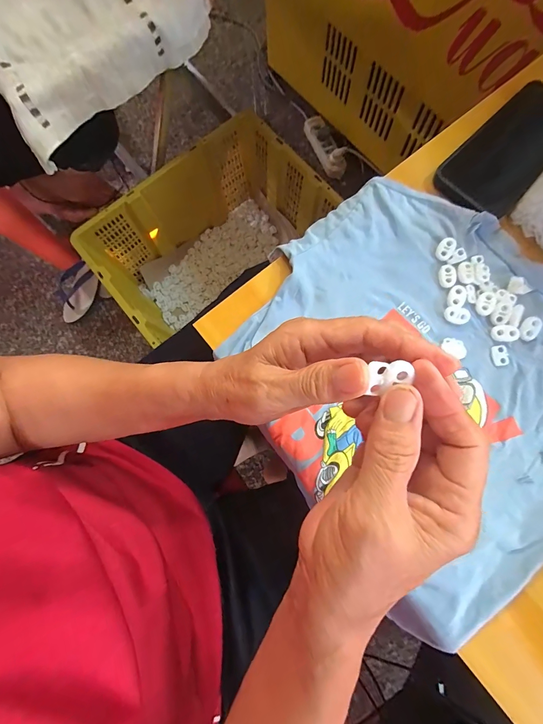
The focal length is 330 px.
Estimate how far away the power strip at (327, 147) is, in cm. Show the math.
Endpoints: (307, 118), (340, 179)
True size ≈ 20.1 cm
Size in the image = sqrt((340 - 307)^2 + (179 - 118)^2) = 69 px
Depth = focal length * true size / size in the image = 330 * 20.1 / 69 = 96.1 cm
